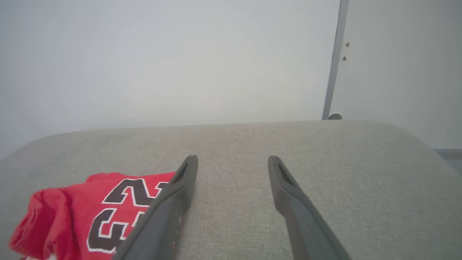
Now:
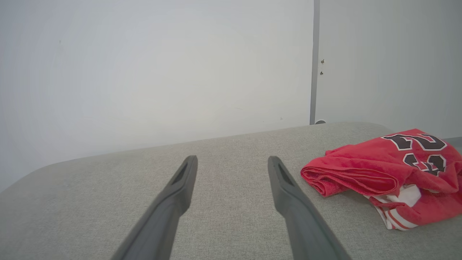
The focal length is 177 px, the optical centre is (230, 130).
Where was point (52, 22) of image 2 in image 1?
out of view
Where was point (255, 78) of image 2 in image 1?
[263, 59]
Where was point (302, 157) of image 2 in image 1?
[300, 162]
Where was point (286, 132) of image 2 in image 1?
[289, 127]
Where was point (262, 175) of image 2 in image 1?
[248, 180]
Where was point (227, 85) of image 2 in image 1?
[230, 65]
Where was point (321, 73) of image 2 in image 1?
[344, 58]
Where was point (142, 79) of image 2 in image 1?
[138, 52]
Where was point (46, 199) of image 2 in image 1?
[31, 174]
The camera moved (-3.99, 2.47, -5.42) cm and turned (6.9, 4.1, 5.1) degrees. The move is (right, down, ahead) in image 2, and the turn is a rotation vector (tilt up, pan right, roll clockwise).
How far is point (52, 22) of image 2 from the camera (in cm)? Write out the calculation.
Match in image 1: out of view, so can't triangulate
Estimated depth ≈ 50.4 cm
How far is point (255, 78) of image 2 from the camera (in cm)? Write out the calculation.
Match in image 1: (263, 59)
Lens distortion: small
Corrected for the turn = (263, 59) rotated by (-6.9, -4.1, -5.1) degrees = (244, 81)
Disparity in x = 244 - 255 = -11 px
Pixels from centre = 244 - 230 = 14 px
Depth = (focal length * move right - pixels from centre * move ahead) / disparity = (177 * (-3.99) - 14 * (-5.42)) / (-11) = (-706.23 - (-75.88)) / (-11) = -630.35 / (-11) = 57.3 cm
